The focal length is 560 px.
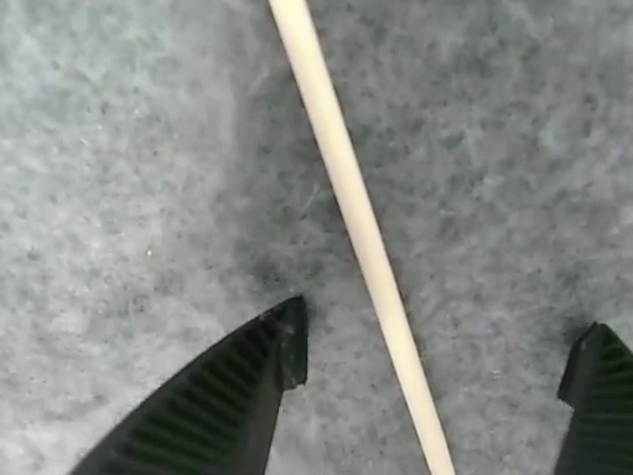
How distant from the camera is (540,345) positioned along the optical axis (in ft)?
0.38

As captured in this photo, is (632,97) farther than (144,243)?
No

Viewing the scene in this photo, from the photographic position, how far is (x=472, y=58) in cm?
9.6

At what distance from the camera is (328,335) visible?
120 mm

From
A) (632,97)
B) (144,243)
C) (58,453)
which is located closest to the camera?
(632,97)

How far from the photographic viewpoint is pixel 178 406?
3.59 inches

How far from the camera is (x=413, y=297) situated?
11.4 centimetres

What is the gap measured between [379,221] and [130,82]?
0.174 feet

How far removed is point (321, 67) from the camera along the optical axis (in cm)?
9.7

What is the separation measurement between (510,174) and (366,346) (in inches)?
1.86

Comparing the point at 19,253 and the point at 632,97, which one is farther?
the point at 19,253

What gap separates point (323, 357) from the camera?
12.2 centimetres

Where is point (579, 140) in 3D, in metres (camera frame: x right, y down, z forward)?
(0.048, -0.018, 0.099)

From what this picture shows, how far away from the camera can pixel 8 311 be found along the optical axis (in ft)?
0.41

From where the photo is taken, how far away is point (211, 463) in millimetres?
85

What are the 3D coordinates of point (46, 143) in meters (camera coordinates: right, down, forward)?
(-0.052, -0.018, 0.111)

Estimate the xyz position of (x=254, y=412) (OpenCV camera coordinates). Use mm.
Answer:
(-10, 29, 94)

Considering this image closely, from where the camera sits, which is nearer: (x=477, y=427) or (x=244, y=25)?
(x=244, y=25)

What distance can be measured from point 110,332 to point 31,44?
6.0cm

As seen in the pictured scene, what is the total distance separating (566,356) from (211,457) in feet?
0.25

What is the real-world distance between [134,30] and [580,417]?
101mm

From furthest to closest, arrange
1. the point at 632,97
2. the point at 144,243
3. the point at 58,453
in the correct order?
the point at 58,453 → the point at 144,243 → the point at 632,97

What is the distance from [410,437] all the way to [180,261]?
0.215 ft
